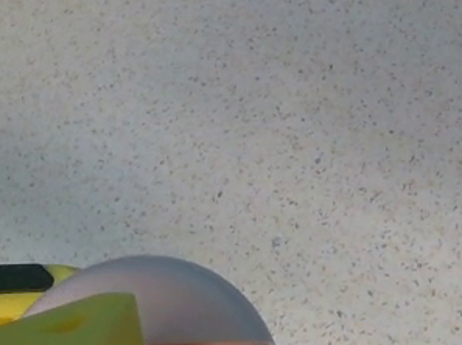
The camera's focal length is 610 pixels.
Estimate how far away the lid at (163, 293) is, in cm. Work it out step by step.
True span ~ 1.5 cm
Endpoints: (145, 342), (177, 259)
Span in the image = sqrt((177 - 145)**2 + (342 - 259)**2) = 89 px
Distance from the camera = focal length * true span / span in the image = 610 * 1.5 / 89 = 10.3 cm
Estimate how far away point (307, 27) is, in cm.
54.6
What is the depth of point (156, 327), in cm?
9.9
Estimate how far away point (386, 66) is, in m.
0.509
